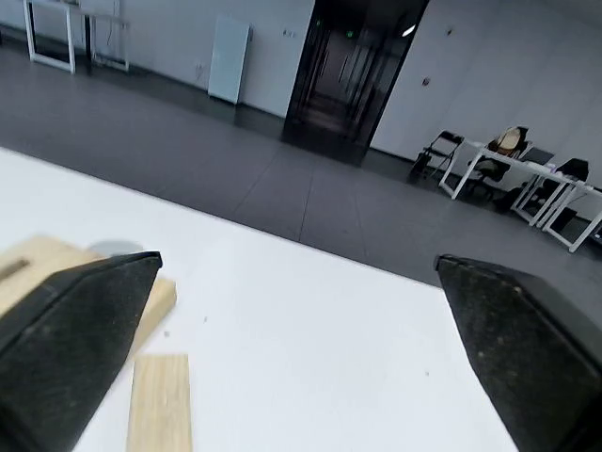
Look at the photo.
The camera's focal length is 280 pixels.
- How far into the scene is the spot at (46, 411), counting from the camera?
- The camera is 0.052m from the spot at (46, 411).
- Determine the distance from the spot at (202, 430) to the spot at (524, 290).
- The distance is about 0.203m.
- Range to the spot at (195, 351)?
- The spot at (195, 351) sits about 0.232m away.
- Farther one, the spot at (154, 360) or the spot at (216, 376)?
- It's the spot at (216, 376).
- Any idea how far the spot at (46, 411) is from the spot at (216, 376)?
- I get 0.184m.
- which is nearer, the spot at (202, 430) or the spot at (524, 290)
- Closer: the spot at (524, 290)
